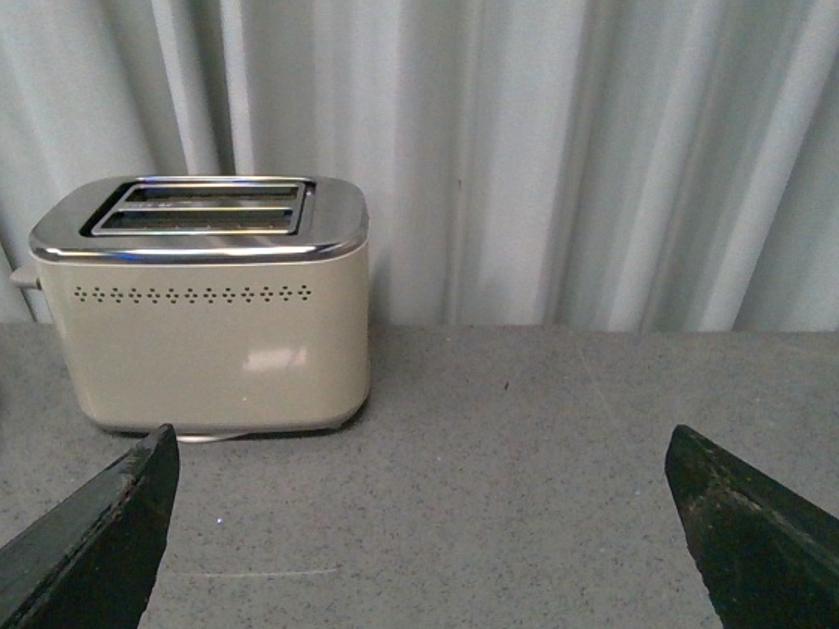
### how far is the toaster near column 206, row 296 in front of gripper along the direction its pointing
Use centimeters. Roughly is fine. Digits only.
29

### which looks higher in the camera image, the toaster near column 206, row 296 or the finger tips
the toaster near column 206, row 296

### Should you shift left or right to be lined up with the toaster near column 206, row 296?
left

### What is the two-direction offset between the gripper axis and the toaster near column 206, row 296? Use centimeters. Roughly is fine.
12 to the left, 13 down

